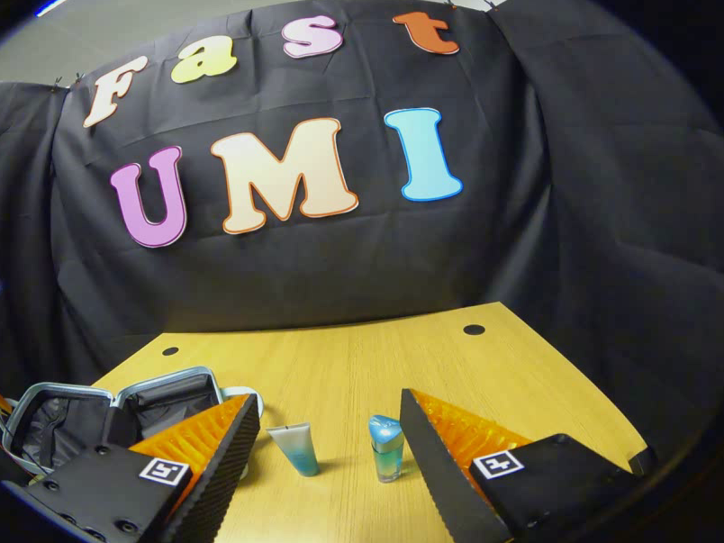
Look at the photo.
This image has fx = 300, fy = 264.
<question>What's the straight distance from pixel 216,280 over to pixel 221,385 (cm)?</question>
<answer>Just about 35.4 centimeters.</answer>
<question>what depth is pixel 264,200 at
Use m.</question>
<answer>0.709 meters, roughly.</answer>
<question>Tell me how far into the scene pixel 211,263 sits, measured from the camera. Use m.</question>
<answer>About 0.738 meters from the camera.</answer>
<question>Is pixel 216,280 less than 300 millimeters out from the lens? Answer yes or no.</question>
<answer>no</answer>
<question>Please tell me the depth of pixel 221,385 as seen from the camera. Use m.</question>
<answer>It's 0.547 meters away.</answer>
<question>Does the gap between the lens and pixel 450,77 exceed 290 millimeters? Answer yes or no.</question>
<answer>yes</answer>
